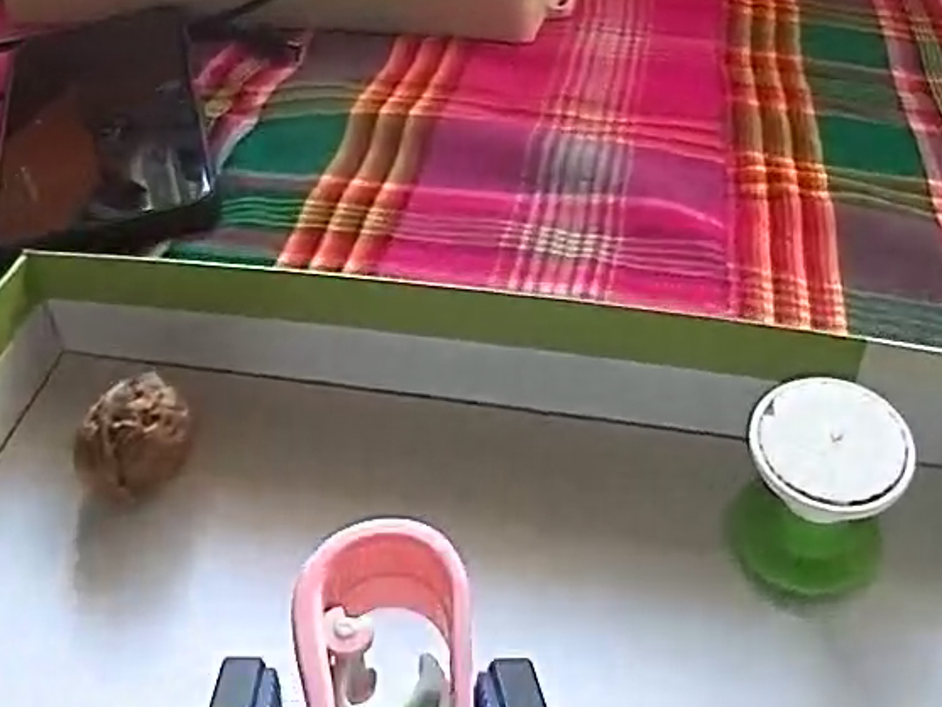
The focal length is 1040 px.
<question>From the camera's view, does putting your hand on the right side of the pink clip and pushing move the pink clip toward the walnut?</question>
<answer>yes</answer>
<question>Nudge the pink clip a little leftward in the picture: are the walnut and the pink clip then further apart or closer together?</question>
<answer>closer together</answer>
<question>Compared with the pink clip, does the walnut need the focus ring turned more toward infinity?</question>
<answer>yes</answer>
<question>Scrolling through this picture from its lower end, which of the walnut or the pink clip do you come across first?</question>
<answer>the pink clip</answer>
